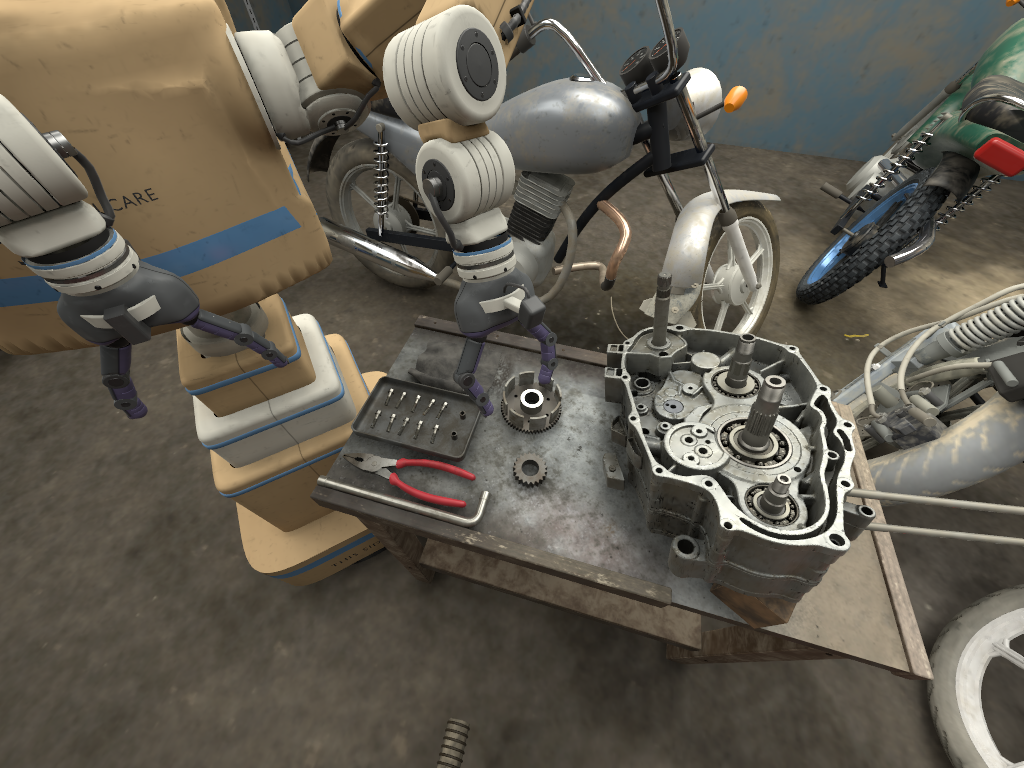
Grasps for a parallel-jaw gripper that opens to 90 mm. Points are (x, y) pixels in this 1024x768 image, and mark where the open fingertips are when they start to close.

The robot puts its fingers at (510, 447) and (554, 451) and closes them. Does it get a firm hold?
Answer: No

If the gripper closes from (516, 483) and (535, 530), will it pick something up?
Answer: No

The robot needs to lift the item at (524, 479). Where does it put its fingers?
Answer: [[506, 469], [552, 476]]

